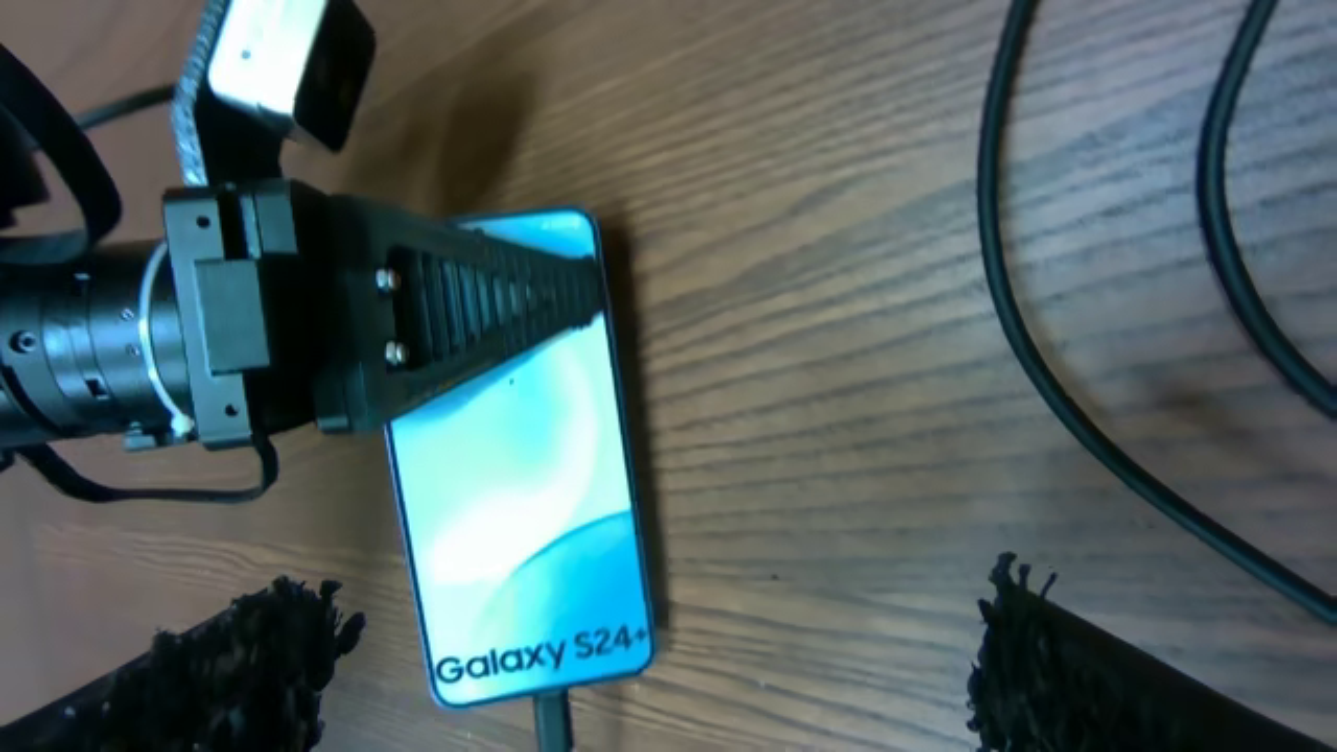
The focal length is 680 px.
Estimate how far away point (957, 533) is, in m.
0.183
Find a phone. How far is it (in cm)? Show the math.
Location: (508, 452)
Edge pixels: (404, 533), (633, 493)
Span in pixels = √((633 - 404)² + (533 - 493)²) = 232 px
Real span ≈ 7.8 cm
Depth = focal length · real span / span in pixels = 680 · 7.8 / 232 = 22.9 cm
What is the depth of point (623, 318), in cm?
24.1
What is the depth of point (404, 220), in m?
0.192
